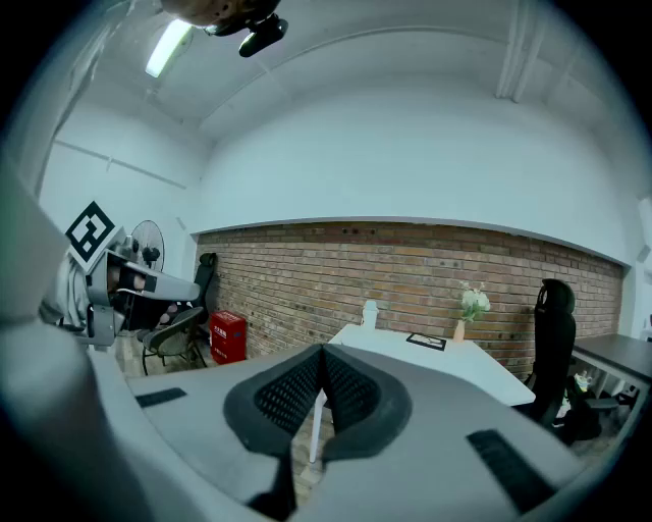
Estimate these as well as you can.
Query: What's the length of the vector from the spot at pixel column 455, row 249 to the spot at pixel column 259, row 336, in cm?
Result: Around 165.6 cm
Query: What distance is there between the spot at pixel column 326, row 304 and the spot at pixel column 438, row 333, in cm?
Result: Around 73.9 cm
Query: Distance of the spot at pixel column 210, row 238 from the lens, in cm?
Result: Around 178.3 cm
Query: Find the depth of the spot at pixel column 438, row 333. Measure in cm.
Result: Around 74.7 cm
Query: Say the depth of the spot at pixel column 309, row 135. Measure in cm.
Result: Around 107.9 cm
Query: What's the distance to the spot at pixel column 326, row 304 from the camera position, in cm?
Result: Around 104.6 cm
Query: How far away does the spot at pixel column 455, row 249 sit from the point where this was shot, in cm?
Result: Around 76.3 cm
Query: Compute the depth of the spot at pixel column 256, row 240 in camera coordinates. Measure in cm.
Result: Around 138.9 cm
